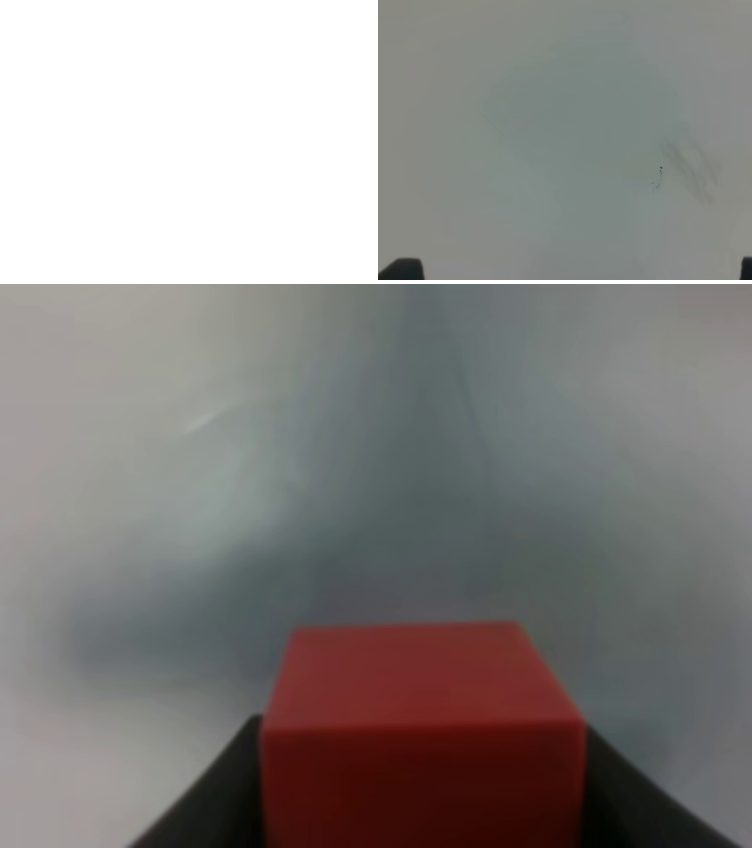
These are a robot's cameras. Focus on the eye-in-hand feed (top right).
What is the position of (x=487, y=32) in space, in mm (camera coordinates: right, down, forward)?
(-73, -102, 490)

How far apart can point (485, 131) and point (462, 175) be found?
0.151ft

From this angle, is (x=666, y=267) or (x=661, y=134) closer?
(x=666, y=267)

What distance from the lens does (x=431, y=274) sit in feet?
1.12

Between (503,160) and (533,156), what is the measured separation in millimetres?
23

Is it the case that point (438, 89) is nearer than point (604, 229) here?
No

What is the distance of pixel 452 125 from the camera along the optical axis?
42.1 centimetres

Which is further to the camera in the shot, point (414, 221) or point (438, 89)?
point (438, 89)

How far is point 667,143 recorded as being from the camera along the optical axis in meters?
0.42

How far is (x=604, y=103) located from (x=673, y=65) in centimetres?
8.1

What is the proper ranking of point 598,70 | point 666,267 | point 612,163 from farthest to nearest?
point 598,70, point 612,163, point 666,267

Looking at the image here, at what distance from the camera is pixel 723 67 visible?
474 millimetres

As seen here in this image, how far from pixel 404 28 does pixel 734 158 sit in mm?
320

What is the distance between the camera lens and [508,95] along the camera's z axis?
44.4 cm

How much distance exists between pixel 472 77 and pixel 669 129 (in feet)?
0.58

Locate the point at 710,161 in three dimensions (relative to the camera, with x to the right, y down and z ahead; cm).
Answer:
(11.6, 1.7, 40.9)

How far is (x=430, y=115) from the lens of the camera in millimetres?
427

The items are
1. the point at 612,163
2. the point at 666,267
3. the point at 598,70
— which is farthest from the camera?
the point at 598,70

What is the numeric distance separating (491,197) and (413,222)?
0.189 feet

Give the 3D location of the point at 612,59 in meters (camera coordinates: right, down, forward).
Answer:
(0.044, -0.075, 0.475)

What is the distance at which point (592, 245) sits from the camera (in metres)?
0.36

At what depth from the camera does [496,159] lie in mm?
402

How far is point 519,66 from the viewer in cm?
46.5
